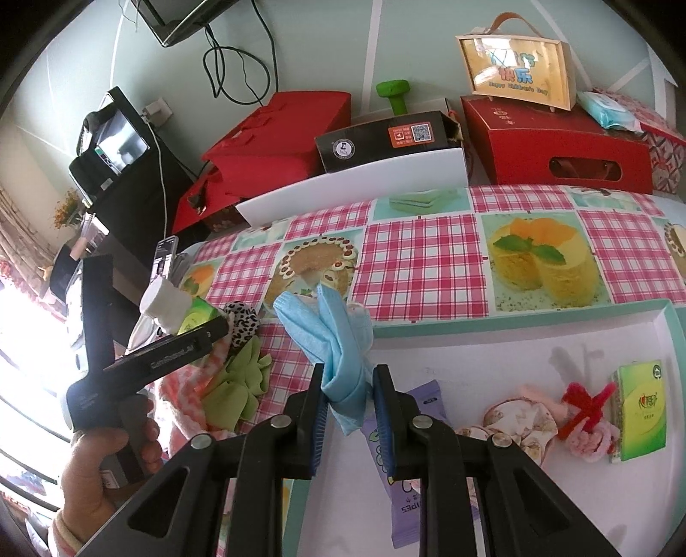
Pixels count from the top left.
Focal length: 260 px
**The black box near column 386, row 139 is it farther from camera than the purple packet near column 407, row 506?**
Yes

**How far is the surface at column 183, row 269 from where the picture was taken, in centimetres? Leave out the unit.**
45.4

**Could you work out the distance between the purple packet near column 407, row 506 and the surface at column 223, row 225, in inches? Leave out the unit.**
29.9

